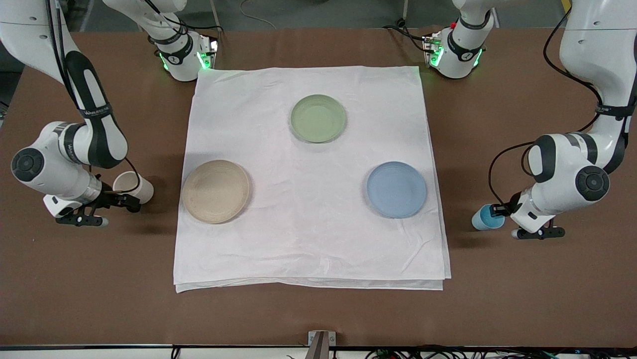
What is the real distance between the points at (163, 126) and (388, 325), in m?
1.04
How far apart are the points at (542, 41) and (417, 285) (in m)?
1.13
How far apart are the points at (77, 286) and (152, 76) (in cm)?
79.9
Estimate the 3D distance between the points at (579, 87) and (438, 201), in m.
0.75
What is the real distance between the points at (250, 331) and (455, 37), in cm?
117.9
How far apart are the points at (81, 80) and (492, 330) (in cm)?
122.4
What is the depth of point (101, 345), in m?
0.97
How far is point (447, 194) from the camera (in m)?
1.11
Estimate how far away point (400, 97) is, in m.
1.25
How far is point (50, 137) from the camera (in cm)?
72.0
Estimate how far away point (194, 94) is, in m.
1.26
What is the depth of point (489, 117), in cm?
120.8
